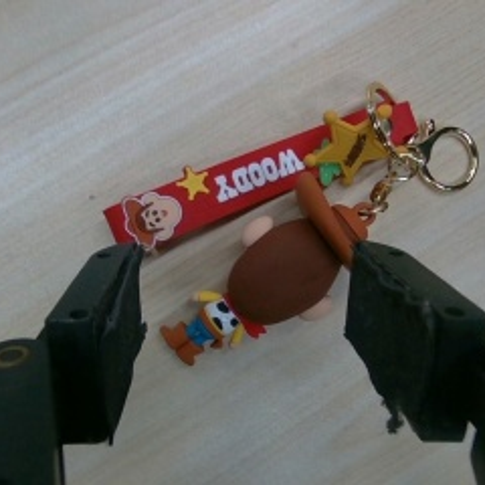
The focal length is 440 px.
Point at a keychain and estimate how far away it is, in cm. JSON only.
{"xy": [285, 267], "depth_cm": 12.6}
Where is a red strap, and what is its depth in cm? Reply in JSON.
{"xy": [215, 192], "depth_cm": 13.6}
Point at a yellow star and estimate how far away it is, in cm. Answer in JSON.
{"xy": [190, 182], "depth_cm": 13.4}
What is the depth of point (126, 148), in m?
0.14
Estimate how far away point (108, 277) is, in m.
0.08
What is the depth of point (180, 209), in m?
0.13
